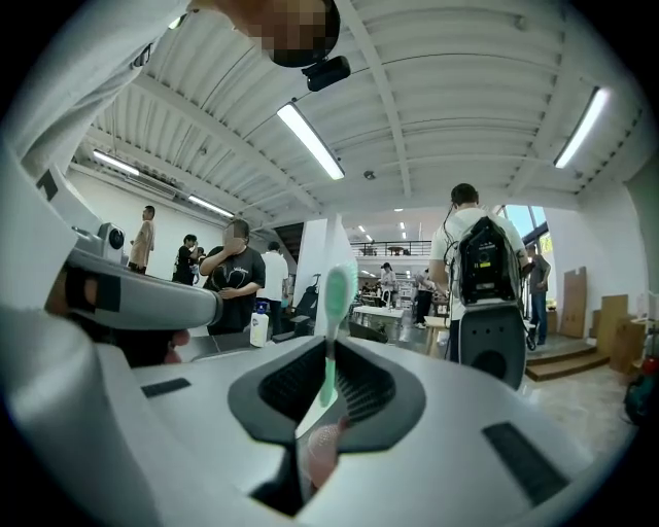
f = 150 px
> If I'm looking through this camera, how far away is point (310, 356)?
The depth of point (310, 356) is 3.3in.
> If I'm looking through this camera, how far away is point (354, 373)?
The depth of point (354, 373) is 3.2in.
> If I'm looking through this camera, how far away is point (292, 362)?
The depth of point (292, 362) is 2.8in.
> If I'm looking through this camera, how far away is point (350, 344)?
The depth of point (350, 344) is 3.6in.
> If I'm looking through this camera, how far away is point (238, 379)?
The depth of point (238, 379) is 2.0in.
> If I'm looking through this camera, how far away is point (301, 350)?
The depth of point (301, 350) is 3.2in.
